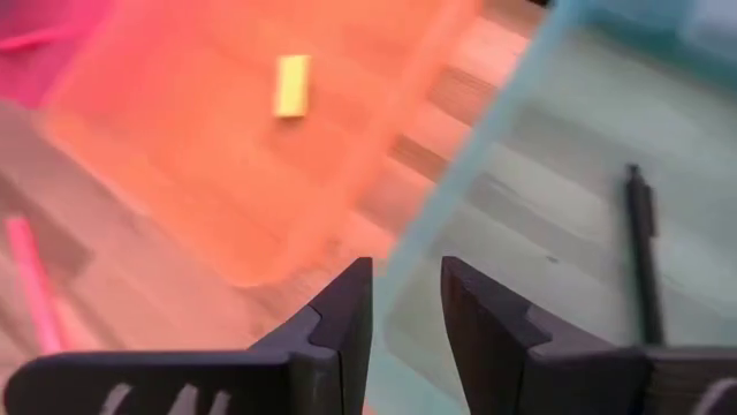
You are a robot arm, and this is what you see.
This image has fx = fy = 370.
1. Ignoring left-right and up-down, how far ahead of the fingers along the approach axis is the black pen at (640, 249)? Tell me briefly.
That'd be 9.6 centimetres.
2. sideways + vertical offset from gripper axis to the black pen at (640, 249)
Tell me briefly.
Go 14.2 centimetres right and 4.1 centimetres down.
